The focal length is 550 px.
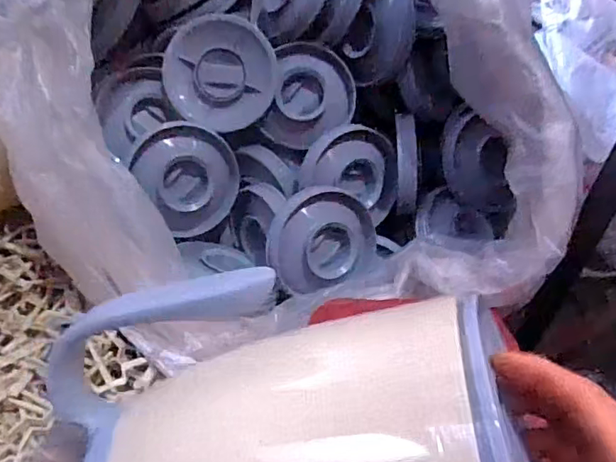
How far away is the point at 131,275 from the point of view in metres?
0.529

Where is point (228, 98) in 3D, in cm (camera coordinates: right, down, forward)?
(-9.8, -16.4, 68.1)

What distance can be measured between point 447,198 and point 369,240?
126 millimetres

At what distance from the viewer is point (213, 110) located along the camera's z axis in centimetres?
67.6

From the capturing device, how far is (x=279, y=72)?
2.268 ft

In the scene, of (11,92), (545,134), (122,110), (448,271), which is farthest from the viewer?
(122,110)

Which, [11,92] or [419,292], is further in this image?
[419,292]

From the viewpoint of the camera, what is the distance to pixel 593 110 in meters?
1.022

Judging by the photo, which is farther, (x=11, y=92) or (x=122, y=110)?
(x=122, y=110)

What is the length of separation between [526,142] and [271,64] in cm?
31.6

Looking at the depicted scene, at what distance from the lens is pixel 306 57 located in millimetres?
696

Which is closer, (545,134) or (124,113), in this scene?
(545,134)

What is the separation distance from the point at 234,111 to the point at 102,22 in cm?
22.7

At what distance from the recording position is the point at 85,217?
0.504 metres

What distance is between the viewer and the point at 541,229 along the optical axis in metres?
0.546

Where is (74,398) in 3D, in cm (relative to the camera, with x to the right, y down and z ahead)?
(-12.0, 8.6, 28.5)

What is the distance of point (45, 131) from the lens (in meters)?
0.476

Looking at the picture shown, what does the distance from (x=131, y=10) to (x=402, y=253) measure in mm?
481

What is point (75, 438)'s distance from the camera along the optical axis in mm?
282

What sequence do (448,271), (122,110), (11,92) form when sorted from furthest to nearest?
(122,110)
(448,271)
(11,92)

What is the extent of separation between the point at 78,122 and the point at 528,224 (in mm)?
437

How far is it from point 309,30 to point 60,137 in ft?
1.125

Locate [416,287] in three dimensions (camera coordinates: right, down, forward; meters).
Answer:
(0.123, 0.064, 0.625)
